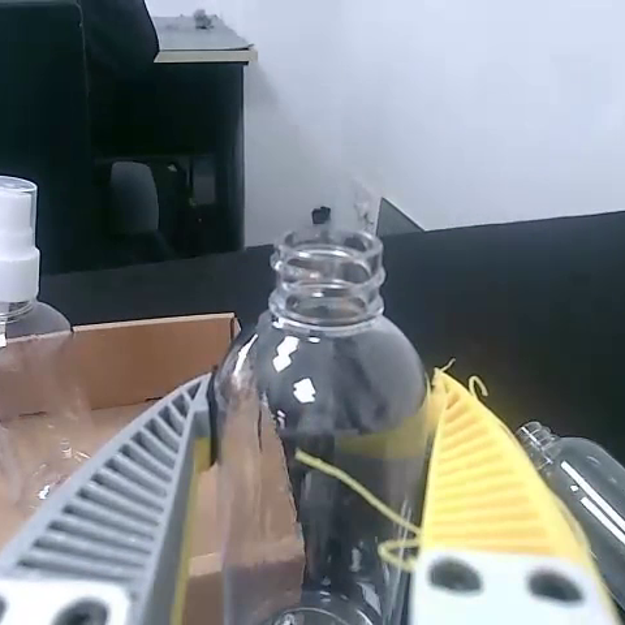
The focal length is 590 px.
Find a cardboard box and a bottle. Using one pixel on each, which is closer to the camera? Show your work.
Cardboard box: at (133, 361), depth ≈ 32.0 cm
Bottle: at (324, 384), depth ≈ 10.2 cm
Compare the depths: 10.2 < 32.0
Closer to the camera: bottle
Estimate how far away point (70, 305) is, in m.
0.485
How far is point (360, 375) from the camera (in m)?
0.102
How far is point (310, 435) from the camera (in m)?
0.101
